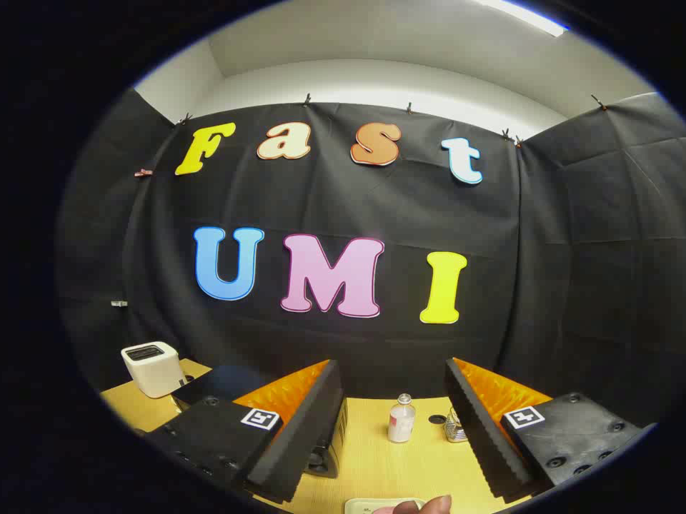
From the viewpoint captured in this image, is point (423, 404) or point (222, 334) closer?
point (423, 404)

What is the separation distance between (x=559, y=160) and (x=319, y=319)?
1.204 m

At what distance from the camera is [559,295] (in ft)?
1.850

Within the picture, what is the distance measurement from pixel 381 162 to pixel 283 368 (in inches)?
37.75

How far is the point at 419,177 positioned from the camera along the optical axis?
0.794 m

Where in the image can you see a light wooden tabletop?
(385, 464)

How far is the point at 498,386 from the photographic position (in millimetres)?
78

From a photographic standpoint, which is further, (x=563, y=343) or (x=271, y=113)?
(x=271, y=113)

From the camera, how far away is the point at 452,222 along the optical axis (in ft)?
2.576

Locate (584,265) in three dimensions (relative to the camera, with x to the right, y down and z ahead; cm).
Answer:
(80.1, 2.3, 47.0)

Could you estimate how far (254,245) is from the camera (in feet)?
2.668

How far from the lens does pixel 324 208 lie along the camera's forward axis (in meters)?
0.810

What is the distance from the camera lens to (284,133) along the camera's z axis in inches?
33.33

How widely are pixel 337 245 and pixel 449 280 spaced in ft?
1.394

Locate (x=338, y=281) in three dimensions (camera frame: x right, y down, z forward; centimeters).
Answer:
(-1.7, 9.5, 79.1)

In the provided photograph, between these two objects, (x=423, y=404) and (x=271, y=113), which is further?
(x=271, y=113)

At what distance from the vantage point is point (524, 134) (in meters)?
0.797

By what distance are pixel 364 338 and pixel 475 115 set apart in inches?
50.45
